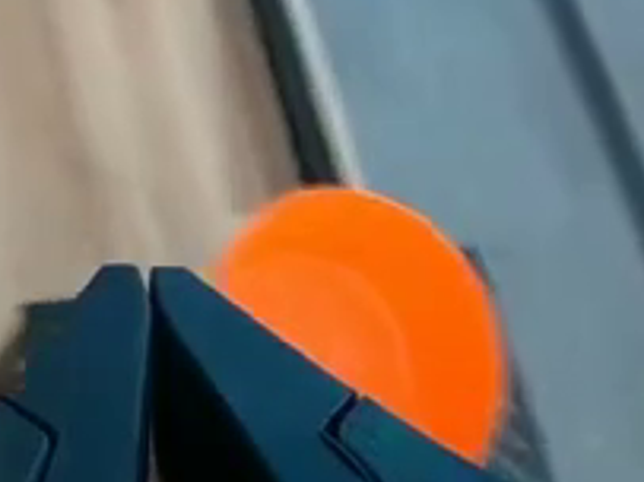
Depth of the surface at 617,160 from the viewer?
about 1945 millimeters
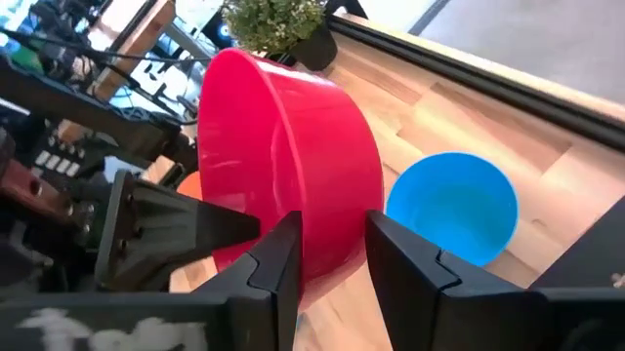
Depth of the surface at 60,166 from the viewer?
about 1519 millimeters
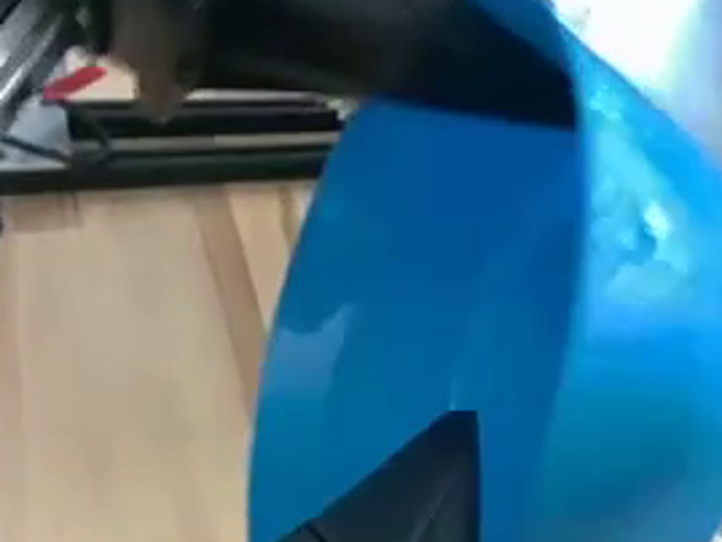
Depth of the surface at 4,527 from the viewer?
about 457 millimeters
